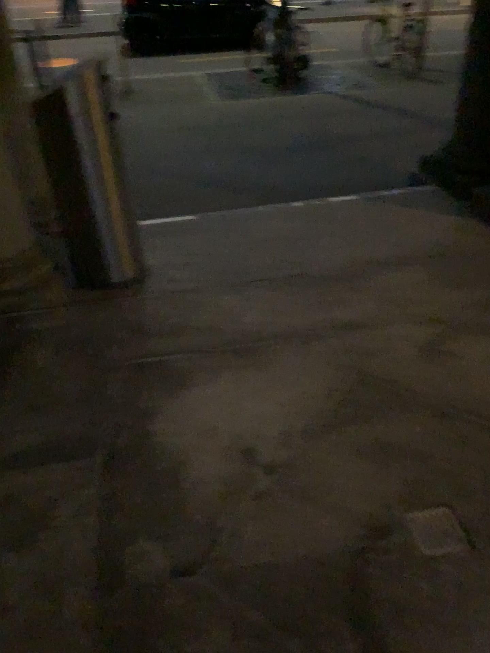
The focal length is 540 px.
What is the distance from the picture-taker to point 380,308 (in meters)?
2.48

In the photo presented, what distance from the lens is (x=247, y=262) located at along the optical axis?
9.55 feet

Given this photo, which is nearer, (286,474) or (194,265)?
(286,474)

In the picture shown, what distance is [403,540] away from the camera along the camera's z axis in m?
1.53

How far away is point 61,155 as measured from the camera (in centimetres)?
237

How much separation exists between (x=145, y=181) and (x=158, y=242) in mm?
1584

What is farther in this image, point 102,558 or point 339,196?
point 339,196

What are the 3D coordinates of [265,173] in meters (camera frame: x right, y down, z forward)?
(0.18, -1.22, 4.52)

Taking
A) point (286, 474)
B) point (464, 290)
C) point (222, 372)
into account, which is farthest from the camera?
point (464, 290)

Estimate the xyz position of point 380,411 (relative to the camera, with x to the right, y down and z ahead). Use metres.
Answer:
(0.49, 0.33, 1.95)

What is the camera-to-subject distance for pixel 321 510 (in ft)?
5.31

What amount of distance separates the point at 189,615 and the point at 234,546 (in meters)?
0.22

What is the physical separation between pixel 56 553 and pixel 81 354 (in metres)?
0.94

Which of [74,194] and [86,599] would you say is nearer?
[86,599]

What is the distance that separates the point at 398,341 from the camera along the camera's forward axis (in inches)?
89.2

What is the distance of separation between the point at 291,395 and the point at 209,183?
8.96ft

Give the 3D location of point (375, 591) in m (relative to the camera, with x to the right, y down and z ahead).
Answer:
(0.34, 0.71, 1.41)

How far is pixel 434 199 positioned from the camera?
3.46 meters

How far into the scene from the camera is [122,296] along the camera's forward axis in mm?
2678

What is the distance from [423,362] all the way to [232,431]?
0.83m

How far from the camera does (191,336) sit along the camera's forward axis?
2381 millimetres

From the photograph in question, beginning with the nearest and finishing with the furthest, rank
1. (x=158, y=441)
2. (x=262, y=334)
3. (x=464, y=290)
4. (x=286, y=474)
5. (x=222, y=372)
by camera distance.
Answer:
1. (x=286, y=474)
2. (x=158, y=441)
3. (x=222, y=372)
4. (x=262, y=334)
5. (x=464, y=290)

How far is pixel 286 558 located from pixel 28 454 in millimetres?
952
